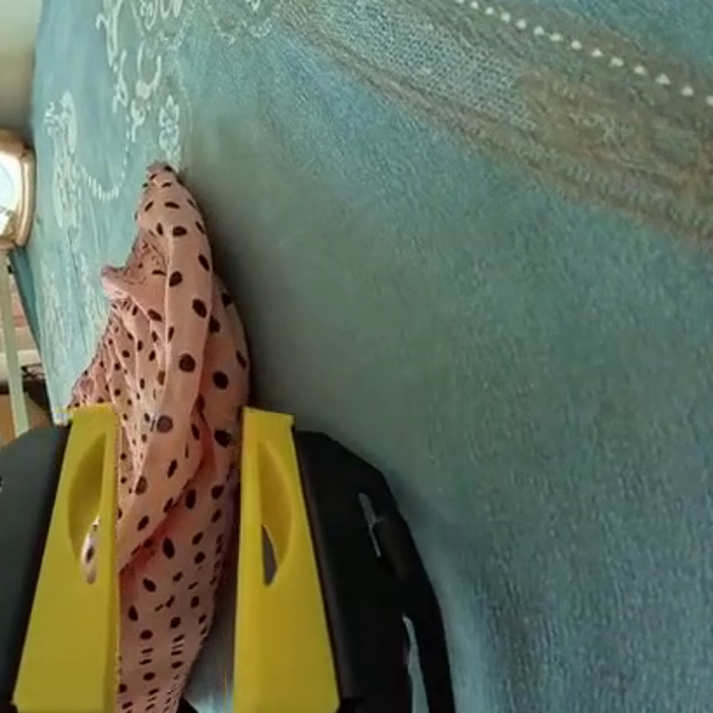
viewer distance to the spot at (293,46) - 15.3 centimeters
depth of the spot at (194,89) - 21.8 centimeters
lens-to-spot at (199,206) distance - 22.9 centimeters
